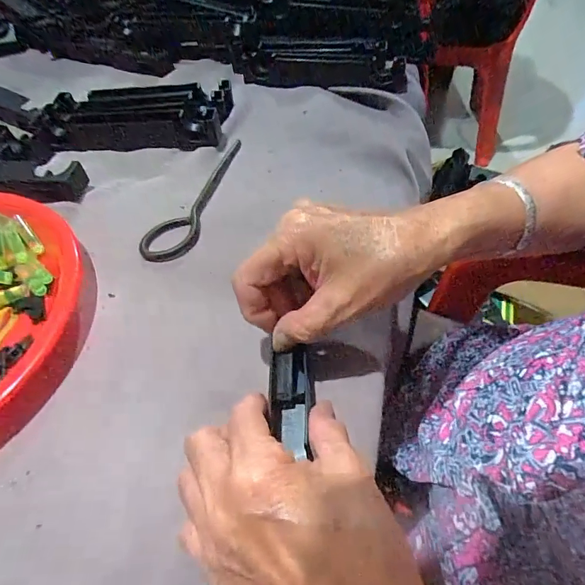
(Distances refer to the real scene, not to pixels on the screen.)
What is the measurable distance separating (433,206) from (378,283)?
0.206ft

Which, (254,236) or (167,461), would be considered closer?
(167,461)

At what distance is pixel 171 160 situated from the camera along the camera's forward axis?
1.422 feet

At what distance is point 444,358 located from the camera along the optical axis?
0.39 m

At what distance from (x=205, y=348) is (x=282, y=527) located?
0.15m

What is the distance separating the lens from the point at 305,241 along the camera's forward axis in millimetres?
225

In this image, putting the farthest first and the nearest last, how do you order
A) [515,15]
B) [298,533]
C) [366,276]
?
[515,15]
[366,276]
[298,533]

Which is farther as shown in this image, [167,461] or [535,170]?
[535,170]

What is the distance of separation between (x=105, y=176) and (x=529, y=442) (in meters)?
0.41

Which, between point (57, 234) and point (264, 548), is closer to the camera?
point (264, 548)

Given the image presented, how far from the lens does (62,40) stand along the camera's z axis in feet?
1.93

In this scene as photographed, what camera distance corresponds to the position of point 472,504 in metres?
0.25

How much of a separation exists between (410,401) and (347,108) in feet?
1.08

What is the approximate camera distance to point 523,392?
267 millimetres

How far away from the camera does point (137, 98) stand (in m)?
0.45

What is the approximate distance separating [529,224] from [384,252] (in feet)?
0.37

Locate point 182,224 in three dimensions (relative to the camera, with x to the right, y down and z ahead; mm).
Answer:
(-98, -60, 372)

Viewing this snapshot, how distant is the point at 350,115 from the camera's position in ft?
1.54

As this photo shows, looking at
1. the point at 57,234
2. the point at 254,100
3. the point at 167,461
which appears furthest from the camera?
the point at 254,100

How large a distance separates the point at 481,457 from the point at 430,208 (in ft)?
0.52

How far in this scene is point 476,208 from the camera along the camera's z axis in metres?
0.25

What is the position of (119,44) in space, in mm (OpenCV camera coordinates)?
(-233, -334, 563)

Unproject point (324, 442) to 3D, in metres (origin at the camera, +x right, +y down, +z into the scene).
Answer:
(0.016, 0.076, 0.212)
